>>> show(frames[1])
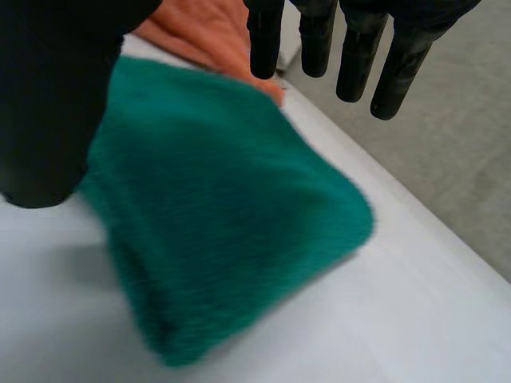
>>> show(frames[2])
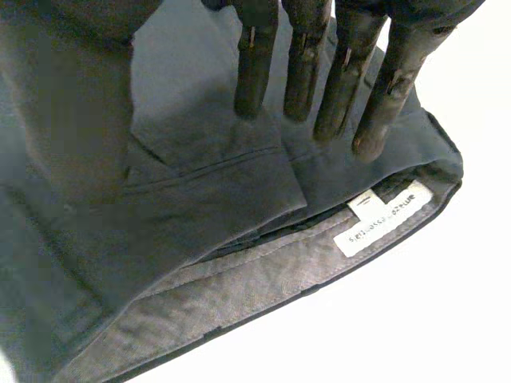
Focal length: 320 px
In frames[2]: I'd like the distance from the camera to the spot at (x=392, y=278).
approx. 0.264 metres
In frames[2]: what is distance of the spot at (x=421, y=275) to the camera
approx. 0.282 metres
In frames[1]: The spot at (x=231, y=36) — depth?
approx. 0.521 metres
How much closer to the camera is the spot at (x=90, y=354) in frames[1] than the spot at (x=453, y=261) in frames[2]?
0.195 metres
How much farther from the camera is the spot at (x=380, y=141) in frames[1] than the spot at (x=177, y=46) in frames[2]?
0.483 metres
